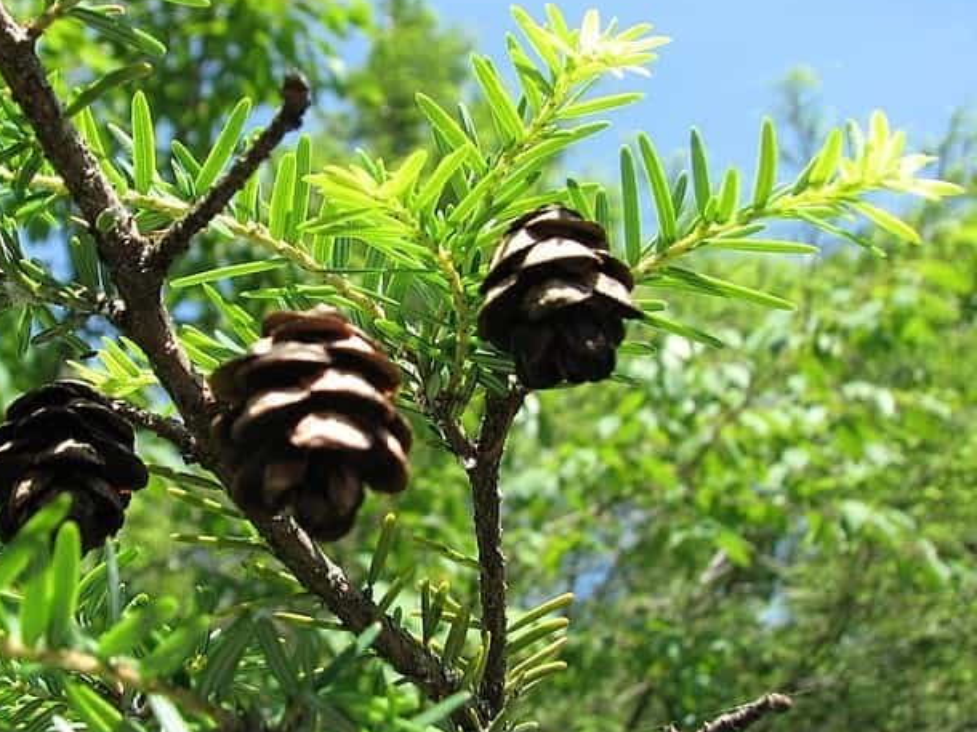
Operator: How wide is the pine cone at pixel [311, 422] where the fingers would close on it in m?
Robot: 0.018
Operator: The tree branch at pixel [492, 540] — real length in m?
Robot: 0.030
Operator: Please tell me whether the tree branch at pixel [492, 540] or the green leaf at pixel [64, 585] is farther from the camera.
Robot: tree branch
